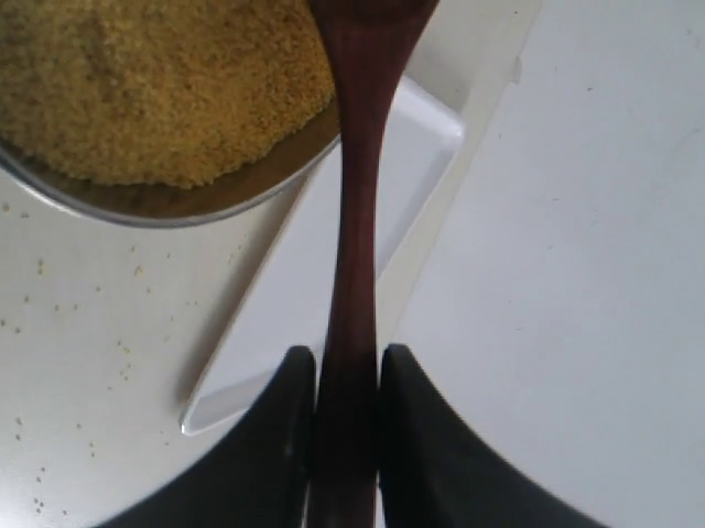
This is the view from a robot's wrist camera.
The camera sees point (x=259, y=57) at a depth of 153 mm.
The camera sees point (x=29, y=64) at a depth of 99 mm.
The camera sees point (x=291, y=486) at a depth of 69 mm.
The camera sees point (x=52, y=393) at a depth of 238 mm.
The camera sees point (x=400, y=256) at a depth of 534 mm.
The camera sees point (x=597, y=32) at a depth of 422 mm.
